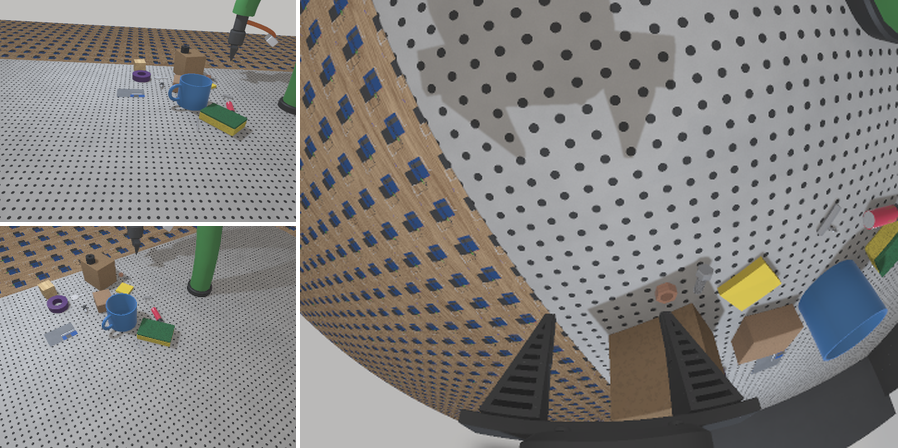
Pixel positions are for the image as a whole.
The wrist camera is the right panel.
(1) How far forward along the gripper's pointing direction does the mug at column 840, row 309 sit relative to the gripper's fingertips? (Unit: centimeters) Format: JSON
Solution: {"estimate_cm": 1.9}
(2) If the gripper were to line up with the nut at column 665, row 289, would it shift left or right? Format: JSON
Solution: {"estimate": "right"}
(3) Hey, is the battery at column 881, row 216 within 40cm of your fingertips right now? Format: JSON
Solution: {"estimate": true}
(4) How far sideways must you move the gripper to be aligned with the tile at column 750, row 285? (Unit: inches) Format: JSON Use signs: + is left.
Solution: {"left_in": -5.2}
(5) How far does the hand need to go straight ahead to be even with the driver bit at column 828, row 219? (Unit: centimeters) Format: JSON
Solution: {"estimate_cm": 6.2}
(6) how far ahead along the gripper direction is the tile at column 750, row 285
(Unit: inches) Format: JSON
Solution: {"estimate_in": 2.4}
